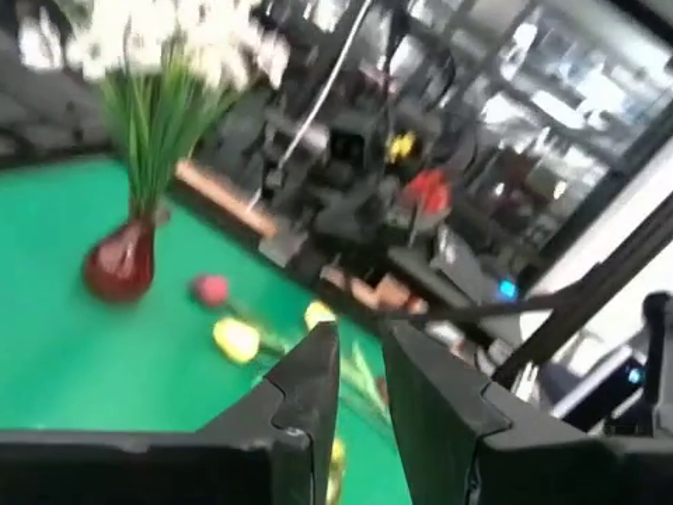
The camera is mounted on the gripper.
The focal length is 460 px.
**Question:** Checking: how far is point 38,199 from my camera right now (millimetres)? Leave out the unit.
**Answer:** 458

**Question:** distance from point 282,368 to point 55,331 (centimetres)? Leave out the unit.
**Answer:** 34.7

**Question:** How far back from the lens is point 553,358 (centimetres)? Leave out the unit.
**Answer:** 64.5

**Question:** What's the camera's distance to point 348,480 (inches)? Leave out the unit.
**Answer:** 16.4

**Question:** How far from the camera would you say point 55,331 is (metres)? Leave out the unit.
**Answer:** 0.344

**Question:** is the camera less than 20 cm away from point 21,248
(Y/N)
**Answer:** N.

